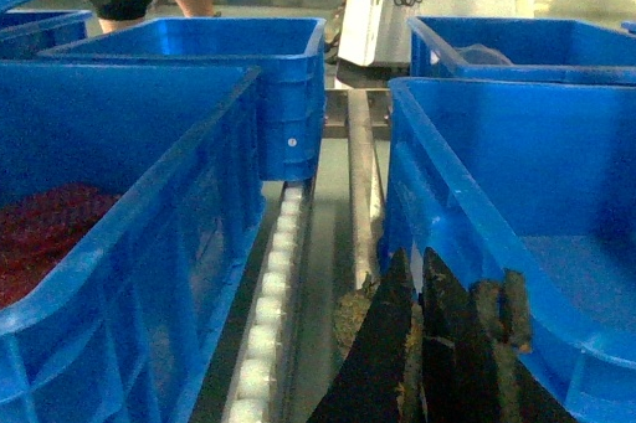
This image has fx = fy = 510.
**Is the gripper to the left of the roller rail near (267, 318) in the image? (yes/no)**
No

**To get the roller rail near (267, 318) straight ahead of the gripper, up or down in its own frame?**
Down

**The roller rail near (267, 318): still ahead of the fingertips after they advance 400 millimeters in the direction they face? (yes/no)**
No

